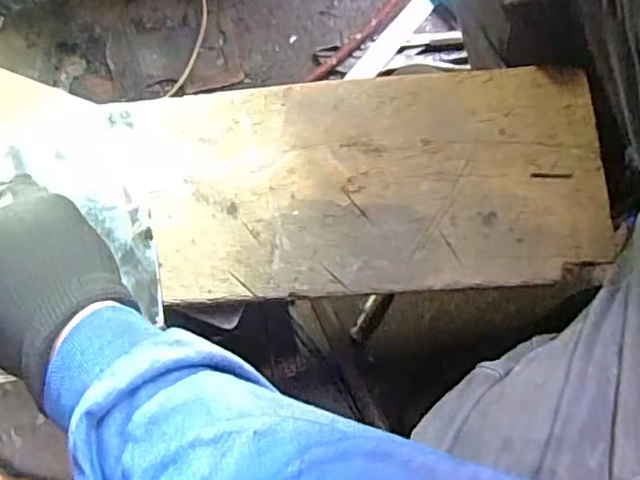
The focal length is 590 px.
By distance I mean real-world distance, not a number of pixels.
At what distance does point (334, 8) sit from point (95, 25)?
307 millimetres

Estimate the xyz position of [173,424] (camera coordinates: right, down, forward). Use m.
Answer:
(-0.058, 0.072, 0.234)

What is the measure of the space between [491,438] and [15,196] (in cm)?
28.2

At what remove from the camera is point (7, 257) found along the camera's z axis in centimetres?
27.7

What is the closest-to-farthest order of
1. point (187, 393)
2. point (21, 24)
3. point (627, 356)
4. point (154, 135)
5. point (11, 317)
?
point (187, 393) → point (11, 317) → point (627, 356) → point (154, 135) → point (21, 24)

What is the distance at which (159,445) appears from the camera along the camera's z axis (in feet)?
0.755

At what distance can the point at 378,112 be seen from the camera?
429 mm

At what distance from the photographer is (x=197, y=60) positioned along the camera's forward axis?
0.715 meters

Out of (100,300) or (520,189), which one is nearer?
(100,300)

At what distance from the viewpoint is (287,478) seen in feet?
0.705

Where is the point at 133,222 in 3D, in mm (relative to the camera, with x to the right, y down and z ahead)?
(-126, -12, 390)

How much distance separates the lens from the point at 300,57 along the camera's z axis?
2.426 feet

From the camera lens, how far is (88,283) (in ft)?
0.931

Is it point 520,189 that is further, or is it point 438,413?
point 520,189

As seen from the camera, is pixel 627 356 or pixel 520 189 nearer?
pixel 627 356

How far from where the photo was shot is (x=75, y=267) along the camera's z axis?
28.9 centimetres

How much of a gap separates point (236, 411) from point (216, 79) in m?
0.554

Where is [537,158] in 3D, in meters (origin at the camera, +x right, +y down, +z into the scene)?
(0.156, -0.059, 0.431)

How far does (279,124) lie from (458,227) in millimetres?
146

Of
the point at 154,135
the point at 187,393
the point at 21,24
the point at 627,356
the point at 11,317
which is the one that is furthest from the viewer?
the point at 21,24

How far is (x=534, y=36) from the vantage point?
454 millimetres

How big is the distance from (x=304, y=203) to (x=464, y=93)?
144 millimetres

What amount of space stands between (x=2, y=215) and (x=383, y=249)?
24.0cm
